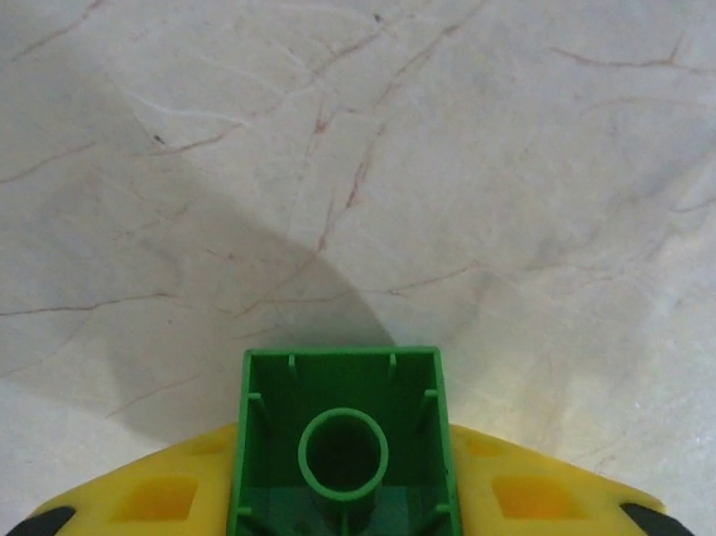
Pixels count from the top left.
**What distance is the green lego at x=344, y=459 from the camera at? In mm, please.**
87 millimeters or so.

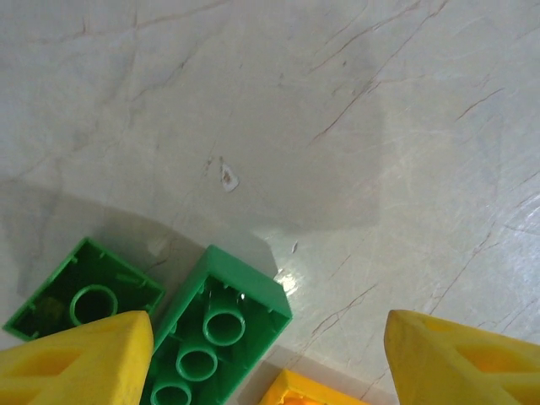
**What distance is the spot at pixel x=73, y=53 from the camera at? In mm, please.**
97 millimeters or so.

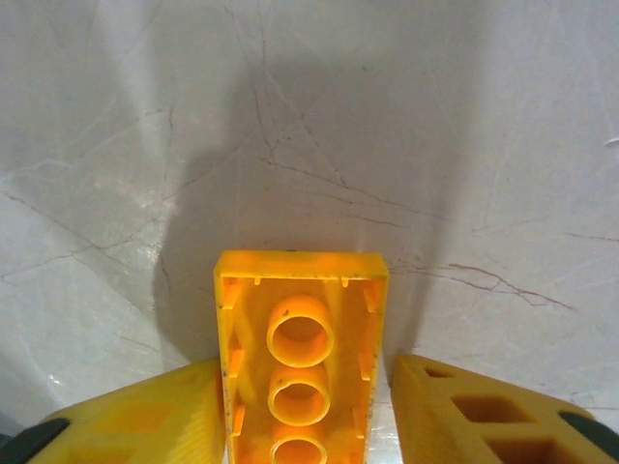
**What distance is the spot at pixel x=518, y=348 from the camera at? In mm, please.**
90 millimeters or so.

